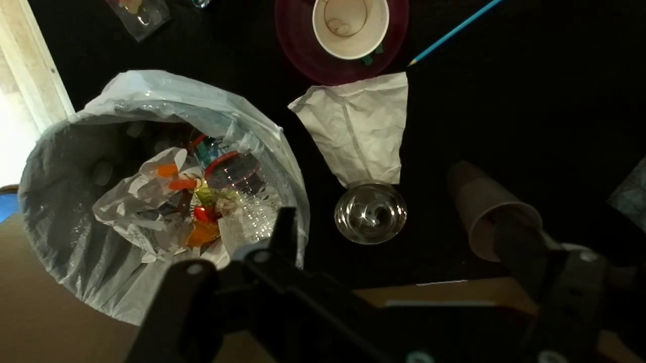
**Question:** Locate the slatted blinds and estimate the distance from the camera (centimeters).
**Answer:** I can't find the slatted blinds in this picture.

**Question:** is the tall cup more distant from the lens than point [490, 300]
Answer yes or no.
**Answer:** No

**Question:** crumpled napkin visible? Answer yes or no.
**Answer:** Yes

